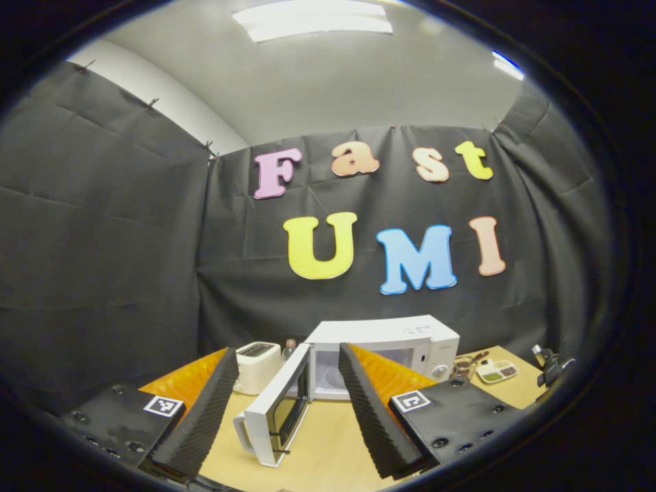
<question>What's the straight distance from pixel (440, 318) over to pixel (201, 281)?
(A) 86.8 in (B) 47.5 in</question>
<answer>(B)</answer>
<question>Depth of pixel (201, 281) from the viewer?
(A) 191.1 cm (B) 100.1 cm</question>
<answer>(B)</answer>
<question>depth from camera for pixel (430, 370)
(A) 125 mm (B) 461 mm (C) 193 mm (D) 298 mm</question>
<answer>(B)</answer>
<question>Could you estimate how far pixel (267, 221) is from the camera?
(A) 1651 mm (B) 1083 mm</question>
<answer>(B)</answer>
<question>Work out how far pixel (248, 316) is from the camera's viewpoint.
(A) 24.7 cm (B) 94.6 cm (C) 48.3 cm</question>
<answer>(B)</answer>
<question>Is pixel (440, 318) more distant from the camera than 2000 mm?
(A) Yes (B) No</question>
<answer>(B)</answer>
